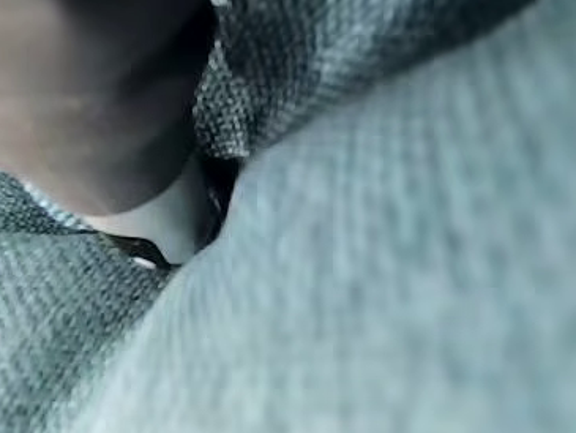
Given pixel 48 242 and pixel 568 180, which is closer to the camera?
pixel 568 180

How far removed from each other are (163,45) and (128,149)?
21mm

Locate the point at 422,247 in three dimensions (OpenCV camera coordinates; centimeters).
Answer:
(1.6, 0.4, 6.5)

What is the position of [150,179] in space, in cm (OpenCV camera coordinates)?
(-2.4, -0.6, 8.3)

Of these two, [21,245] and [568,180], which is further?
[21,245]

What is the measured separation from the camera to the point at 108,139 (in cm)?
7.3

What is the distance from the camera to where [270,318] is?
0.077m

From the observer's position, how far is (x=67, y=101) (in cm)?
7.1

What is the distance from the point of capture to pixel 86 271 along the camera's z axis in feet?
0.314

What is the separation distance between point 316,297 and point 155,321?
3.7 centimetres

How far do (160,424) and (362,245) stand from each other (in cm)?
5.1

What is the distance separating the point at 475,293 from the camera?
0.237ft

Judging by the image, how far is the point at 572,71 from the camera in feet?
0.219

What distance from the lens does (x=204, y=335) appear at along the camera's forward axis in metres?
0.086

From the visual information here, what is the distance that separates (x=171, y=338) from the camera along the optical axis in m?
0.090

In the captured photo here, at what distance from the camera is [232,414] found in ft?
0.282

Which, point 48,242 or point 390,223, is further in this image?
point 48,242

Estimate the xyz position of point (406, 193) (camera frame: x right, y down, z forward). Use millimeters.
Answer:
(15, -3, 66)

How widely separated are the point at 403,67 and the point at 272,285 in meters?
0.039

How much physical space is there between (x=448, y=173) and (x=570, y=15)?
1.01 inches
